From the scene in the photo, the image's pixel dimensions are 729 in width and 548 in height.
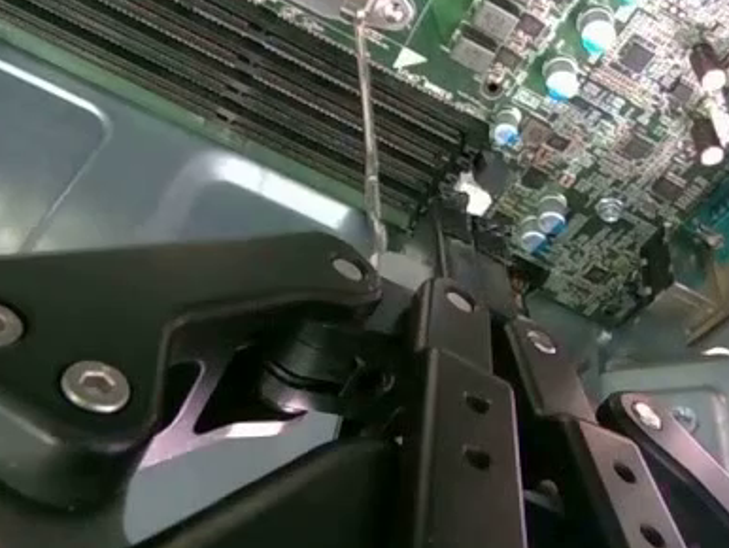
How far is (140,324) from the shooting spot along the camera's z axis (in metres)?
0.082

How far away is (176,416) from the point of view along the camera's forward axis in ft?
0.311

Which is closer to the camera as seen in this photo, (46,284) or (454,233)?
(46,284)

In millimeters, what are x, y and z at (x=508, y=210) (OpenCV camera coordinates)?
(44, -19, 226)

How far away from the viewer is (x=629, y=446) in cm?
9.7

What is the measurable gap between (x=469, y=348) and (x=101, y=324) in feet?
0.166

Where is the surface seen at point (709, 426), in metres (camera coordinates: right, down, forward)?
(0.082, 0.036, 0.174)

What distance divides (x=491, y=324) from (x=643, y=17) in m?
0.100

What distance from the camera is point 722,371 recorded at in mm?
187

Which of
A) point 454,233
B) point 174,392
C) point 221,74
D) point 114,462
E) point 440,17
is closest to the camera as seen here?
point 114,462

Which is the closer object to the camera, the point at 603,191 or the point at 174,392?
the point at 174,392

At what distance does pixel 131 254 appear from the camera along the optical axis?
0.301ft

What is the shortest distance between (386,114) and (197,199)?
0.058m

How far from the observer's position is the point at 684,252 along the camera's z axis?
8.44 inches

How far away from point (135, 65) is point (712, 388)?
0.176 m

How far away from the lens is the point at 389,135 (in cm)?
21.2

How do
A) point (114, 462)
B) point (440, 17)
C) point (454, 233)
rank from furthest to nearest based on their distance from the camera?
point (440, 17) → point (454, 233) → point (114, 462)

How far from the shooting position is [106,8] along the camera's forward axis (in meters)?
0.201

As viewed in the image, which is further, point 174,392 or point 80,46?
point 80,46

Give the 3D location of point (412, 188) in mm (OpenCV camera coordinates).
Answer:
(14, -25, 221)

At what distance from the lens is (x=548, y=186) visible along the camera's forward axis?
0.713 ft

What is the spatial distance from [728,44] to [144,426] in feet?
0.558

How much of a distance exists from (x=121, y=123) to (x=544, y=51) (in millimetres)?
119
